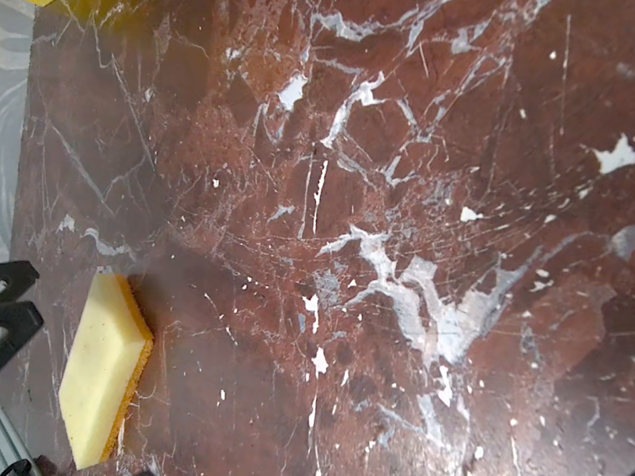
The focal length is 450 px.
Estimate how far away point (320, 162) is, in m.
0.213
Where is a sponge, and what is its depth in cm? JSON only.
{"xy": [111, 341], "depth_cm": 30.7}
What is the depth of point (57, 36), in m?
0.502
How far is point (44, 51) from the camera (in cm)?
53.4
